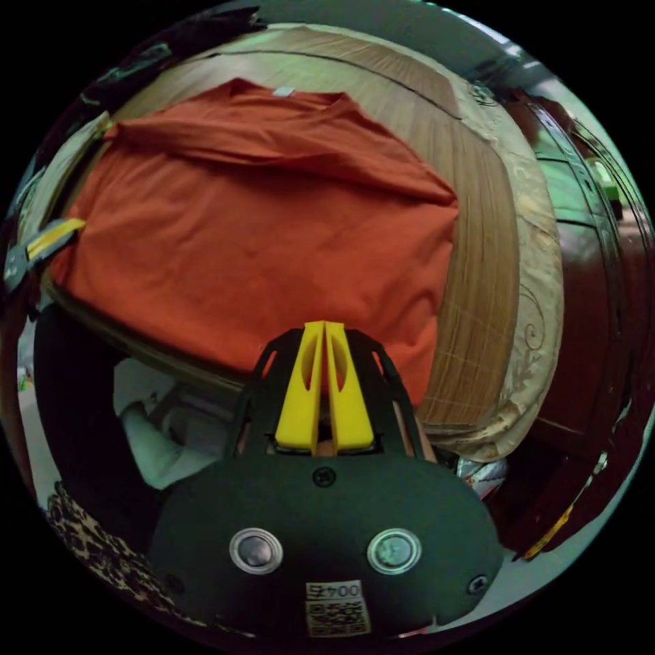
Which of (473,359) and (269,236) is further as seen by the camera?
(473,359)

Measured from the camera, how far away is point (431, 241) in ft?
0.786

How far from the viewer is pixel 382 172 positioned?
0.215 m

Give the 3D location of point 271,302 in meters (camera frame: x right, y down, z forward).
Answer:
(-0.067, -0.035, 0.221)

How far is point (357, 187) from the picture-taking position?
21.8 cm

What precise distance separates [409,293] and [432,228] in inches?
4.57

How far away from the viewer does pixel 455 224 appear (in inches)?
10.02

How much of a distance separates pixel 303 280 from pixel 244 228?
0.331ft

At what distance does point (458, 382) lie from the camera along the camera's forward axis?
30.2 centimetres

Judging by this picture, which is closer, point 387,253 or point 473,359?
point 387,253

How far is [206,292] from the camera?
8.00 inches

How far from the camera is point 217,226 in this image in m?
0.195

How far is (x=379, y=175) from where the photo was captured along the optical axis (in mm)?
214

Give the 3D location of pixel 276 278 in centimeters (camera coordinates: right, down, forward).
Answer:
(-6.0, -6.4, 21.9)

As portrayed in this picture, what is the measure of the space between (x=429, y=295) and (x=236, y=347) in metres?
0.269

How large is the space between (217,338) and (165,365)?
0.318 feet

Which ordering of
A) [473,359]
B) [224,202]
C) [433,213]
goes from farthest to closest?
[473,359] > [433,213] > [224,202]

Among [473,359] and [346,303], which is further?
[473,359]

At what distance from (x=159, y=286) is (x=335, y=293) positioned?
0.234m

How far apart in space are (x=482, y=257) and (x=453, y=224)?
111 millimetres

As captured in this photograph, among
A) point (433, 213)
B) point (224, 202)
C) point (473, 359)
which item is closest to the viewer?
point (224, 202)

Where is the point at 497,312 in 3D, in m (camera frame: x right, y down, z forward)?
(0.362, -0.042, 0.307)

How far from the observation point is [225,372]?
8.93 inches
